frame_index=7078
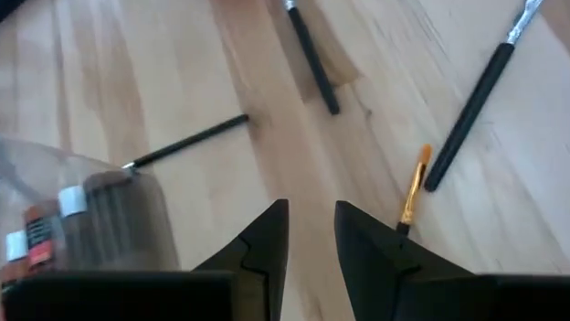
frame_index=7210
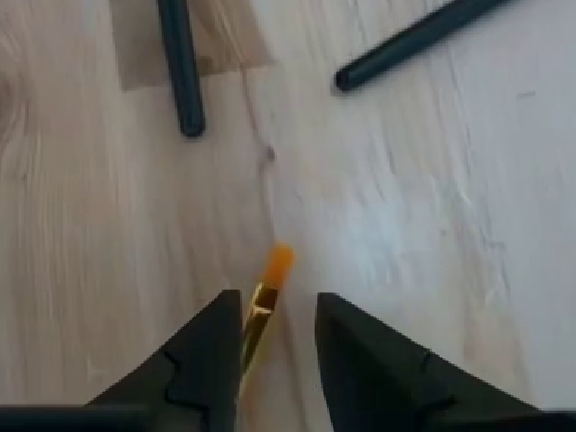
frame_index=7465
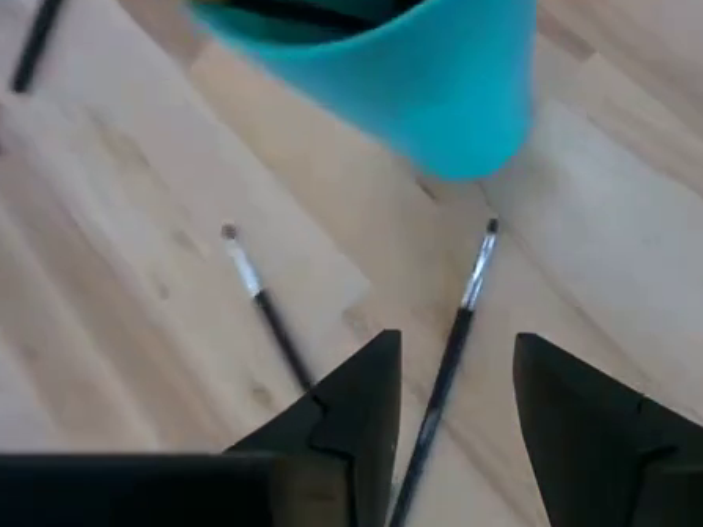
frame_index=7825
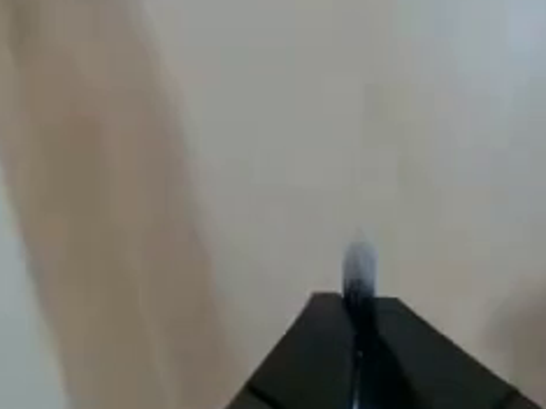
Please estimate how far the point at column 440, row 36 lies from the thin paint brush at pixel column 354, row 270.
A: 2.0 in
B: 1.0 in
A
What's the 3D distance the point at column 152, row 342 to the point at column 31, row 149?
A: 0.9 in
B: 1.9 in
B
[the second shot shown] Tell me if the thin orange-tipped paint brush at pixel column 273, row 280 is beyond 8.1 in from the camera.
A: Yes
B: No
B
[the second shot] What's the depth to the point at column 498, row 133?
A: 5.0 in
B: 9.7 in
A
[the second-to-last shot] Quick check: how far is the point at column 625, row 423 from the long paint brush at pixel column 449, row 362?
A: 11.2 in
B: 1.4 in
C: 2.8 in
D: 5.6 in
D
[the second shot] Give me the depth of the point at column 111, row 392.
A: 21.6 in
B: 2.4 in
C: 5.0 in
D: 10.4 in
B
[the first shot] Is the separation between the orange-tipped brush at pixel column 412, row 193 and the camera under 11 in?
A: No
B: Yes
B
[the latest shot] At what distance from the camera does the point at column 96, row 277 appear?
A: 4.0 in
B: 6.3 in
B
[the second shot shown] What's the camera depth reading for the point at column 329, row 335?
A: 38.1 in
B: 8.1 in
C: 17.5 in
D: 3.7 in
D
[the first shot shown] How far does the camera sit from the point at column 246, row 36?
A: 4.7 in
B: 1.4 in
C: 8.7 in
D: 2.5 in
C
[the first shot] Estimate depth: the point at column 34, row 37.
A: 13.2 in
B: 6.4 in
A
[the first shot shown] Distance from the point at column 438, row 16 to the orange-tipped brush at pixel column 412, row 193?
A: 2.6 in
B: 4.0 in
B
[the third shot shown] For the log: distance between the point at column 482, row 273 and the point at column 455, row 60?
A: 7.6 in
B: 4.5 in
B
